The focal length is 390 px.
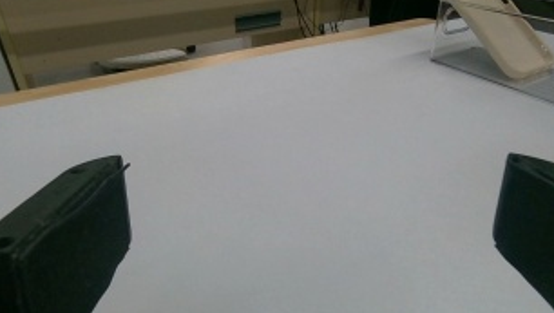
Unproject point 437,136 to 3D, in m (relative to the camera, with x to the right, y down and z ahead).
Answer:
(0.129, -0.016, 0.319)

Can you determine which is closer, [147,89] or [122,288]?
[122,288]

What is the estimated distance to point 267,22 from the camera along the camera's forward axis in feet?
5.314

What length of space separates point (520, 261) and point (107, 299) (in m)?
0.174

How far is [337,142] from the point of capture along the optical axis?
0.313 metres

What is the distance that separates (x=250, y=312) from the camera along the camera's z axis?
0.598 feet

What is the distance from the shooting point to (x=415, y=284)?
19.5 cm

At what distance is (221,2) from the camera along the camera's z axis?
1.486 metres

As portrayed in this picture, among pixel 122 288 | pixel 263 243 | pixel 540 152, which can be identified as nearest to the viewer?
pixel 122 288

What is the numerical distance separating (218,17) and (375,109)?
1.291 meters

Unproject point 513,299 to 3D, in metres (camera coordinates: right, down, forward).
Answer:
(0.111, 0.067, 0.188)

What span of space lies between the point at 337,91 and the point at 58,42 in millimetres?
1225

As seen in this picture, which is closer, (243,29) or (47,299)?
(47,299)

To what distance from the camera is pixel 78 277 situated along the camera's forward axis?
0.070 metres

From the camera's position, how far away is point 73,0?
1.240m

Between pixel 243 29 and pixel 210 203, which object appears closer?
pixel 210 203

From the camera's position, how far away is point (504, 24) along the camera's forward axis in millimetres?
440

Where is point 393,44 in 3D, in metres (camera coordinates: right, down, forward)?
(0.158, -0.153, 0.532)

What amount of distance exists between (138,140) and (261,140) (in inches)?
3.94

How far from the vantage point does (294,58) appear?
48.3 centimetres

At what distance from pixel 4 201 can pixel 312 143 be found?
217 millimetres

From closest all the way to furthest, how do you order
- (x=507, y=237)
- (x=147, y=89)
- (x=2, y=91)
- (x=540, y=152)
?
(x=507, y=237) → (x=540, y=152) → (x=147, y=89) → (x=2, y=91)

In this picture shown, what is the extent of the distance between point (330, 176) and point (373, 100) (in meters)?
0.137
